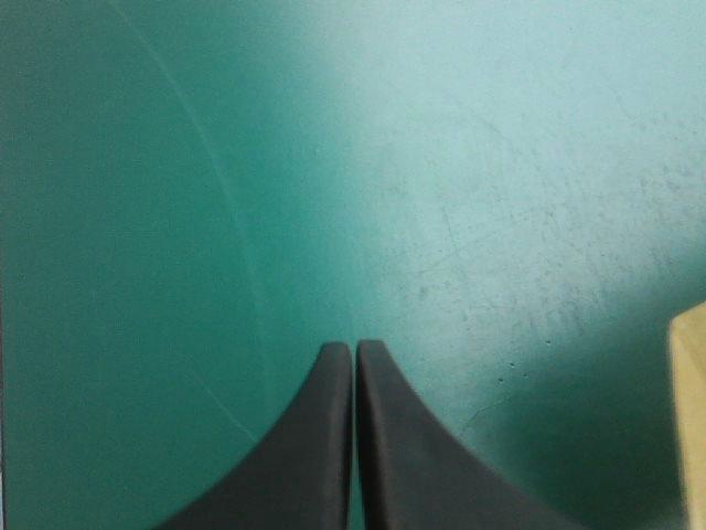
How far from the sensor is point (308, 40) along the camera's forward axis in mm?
437

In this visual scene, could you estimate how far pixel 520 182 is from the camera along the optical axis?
15.67 inches

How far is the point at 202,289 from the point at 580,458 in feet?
0.915

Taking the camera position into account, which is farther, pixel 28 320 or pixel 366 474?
pixel 28 320

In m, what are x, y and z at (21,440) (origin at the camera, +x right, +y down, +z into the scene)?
(-0.228, 0.141, 0.383)

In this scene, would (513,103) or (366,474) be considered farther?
(513,103)

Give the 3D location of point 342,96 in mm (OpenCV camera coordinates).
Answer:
(-6, -109, 423)

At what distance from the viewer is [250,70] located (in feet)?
1.425

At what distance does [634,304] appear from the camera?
374 mm

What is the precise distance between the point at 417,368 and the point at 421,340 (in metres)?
0.019

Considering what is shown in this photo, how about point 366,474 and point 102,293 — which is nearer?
point 366,474

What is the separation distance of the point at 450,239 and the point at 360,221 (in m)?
0.067

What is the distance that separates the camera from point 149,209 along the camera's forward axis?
41.5 cm

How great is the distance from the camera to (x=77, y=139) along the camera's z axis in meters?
0.432

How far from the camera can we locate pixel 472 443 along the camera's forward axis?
14.14 inches

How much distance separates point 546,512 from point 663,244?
377 millimetres

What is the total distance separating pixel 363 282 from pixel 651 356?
7.75 inches

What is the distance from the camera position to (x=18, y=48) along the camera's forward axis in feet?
1.497

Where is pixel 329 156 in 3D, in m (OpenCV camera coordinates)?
(-0.016, -0.062, 0.413)

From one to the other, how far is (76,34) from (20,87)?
0.205ft

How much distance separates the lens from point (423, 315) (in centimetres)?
38.1
